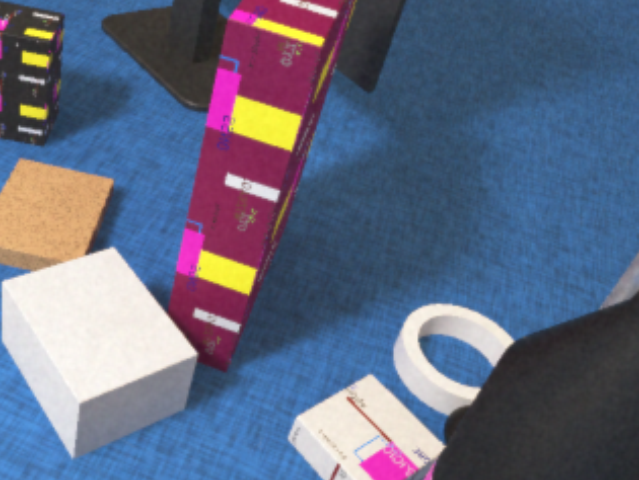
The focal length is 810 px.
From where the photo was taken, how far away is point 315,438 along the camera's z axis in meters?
0.559

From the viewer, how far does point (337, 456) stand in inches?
21.70

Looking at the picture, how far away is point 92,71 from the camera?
0.885 m

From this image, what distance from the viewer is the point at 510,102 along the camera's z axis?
1.079m

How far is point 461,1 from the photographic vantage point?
1308 mm
